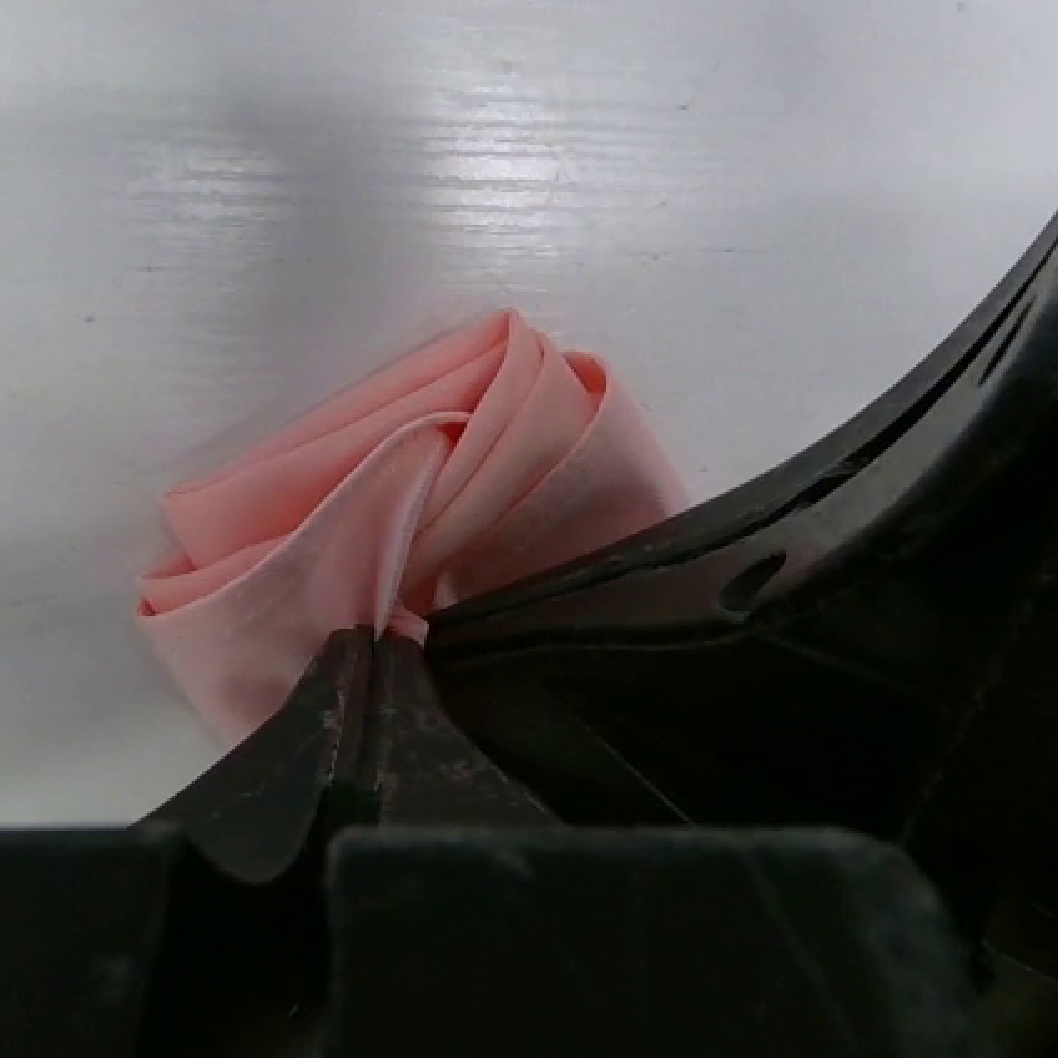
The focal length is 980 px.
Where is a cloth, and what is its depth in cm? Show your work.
Pixel: (492, 457)
Endpoints: (149, 637), (623, 390)
Size in the image = √((623 - 149)² + (637 - 390)²) = 534 px
Physical size ≈ 8.8 cm
Distance from the camera = focal length · physical size / size in the image = 980 · 8.8 / 534 = 16.1 cm
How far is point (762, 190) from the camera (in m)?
0.182
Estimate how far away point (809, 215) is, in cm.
18.8
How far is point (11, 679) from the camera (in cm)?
14.9
